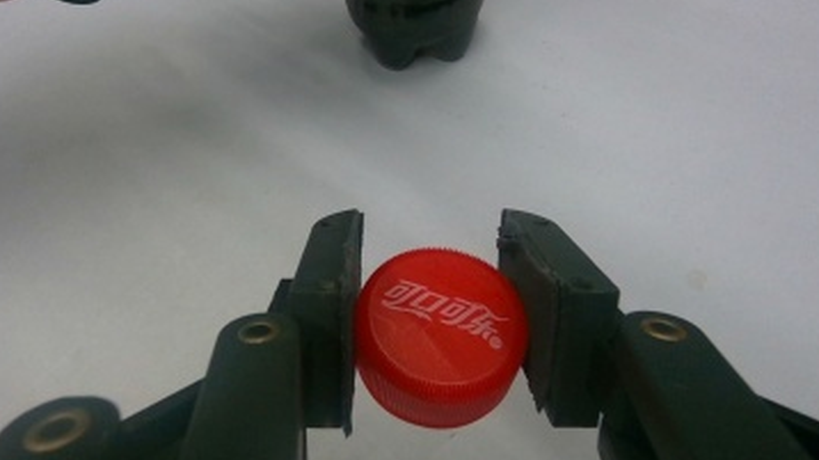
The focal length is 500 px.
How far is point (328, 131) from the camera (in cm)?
21.6
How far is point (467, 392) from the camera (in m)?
0.07
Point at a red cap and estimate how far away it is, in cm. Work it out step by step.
Position in the image: (440, 335)
Endpoints: (441, 248), (441, 429)
Apparent span = 429 − 248 = 181 px
Physical span ≈ 3.0 cm
Distance from the camera = focal length × physical span ÷ apparent span = 500 × 3.0 ÷ 181 = 8.3 cm
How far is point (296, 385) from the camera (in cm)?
5.9
